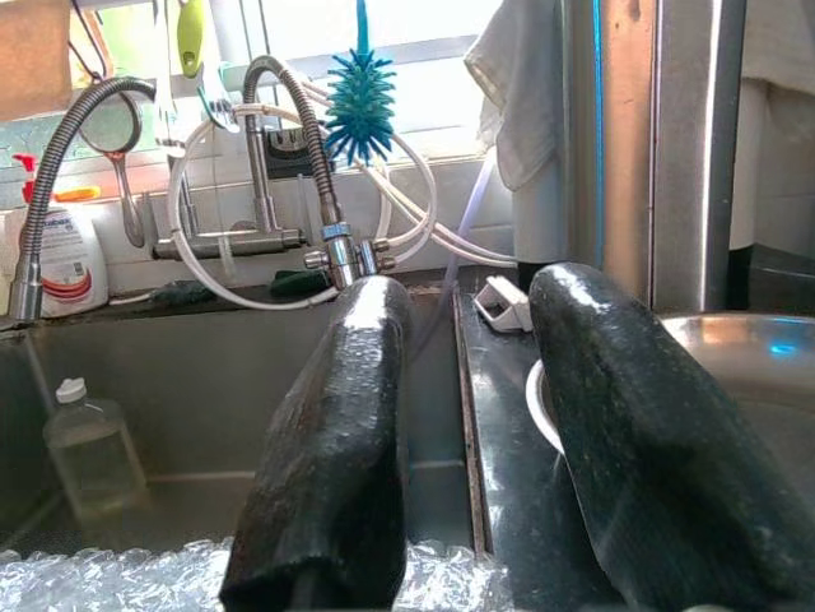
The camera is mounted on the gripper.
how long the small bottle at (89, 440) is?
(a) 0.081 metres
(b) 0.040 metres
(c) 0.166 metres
(c)
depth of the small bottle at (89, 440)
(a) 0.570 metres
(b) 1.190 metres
(a)
